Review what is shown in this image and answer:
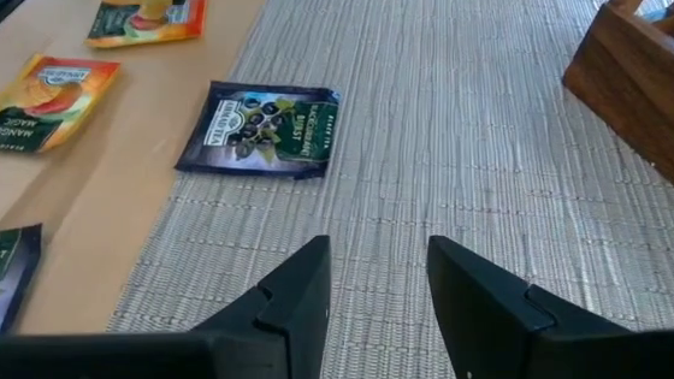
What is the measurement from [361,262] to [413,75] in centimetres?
12.8

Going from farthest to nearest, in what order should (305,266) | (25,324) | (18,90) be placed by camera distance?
(18,90) → (25,324) → (305,266)

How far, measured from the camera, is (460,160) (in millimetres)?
197

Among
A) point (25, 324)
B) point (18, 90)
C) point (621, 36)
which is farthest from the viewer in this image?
point (18, 90)

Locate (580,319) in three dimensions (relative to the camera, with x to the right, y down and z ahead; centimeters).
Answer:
(3.8, 2.0, 6.0)

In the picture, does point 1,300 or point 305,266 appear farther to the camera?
point 1,300

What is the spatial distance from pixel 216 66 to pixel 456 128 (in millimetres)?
152

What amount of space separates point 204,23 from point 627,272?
0.285m

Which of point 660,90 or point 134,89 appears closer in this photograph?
point 660,90

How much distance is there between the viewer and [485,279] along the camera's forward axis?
7.5 cm

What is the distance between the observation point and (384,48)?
252 millimetres

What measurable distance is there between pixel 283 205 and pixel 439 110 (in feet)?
0.341

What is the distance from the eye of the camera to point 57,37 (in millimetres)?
267

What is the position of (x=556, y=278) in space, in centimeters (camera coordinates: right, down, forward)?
(9.2, 3.7, 16.0)

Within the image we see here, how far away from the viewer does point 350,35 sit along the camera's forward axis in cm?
26.0

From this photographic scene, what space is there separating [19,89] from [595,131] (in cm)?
33.2

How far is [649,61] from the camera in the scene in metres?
0.176

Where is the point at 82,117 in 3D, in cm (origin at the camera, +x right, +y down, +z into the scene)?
(-14.4, -4.1, 22.3)

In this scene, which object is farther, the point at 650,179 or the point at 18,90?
the point at 18,90

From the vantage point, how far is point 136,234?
179 millimetres

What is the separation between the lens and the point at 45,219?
186mm

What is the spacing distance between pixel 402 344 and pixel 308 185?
84mm

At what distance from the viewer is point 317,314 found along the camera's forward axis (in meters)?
0.082
